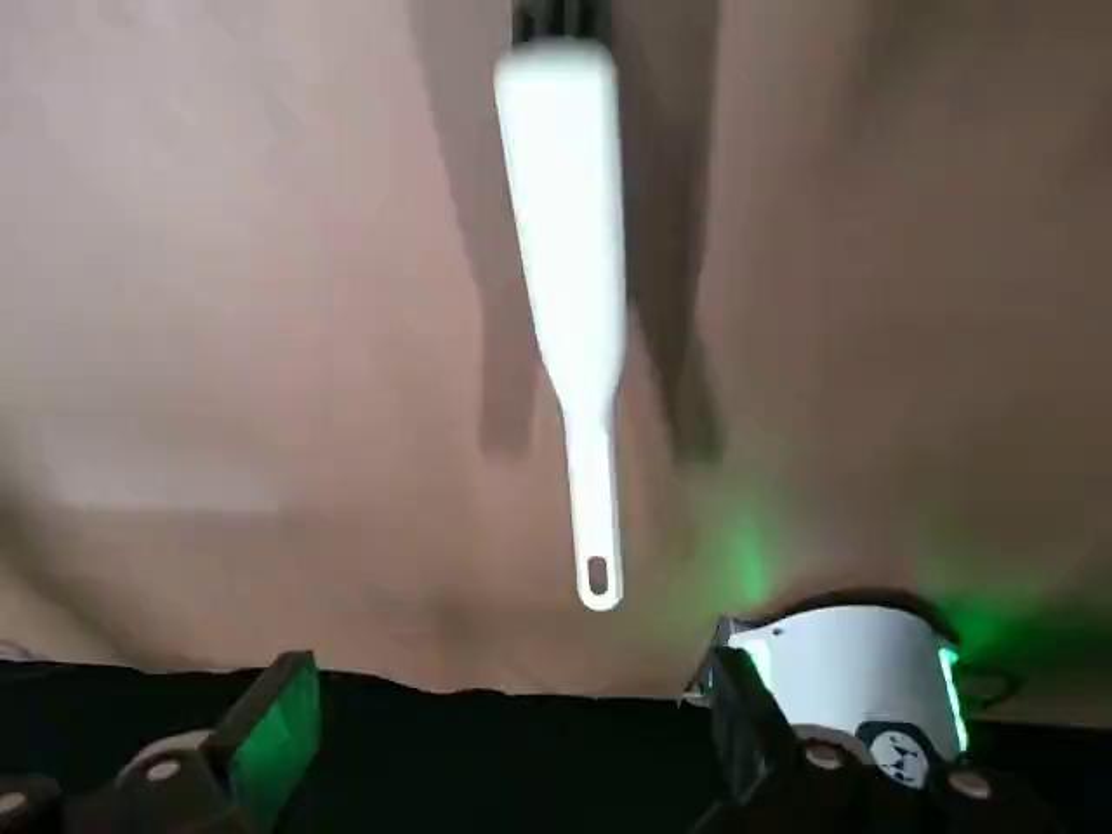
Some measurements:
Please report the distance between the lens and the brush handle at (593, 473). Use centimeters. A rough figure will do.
around 32 cm
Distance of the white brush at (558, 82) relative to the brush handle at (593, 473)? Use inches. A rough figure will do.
around 7 in
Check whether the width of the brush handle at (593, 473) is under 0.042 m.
yes
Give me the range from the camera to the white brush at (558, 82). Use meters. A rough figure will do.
around 0.21 m
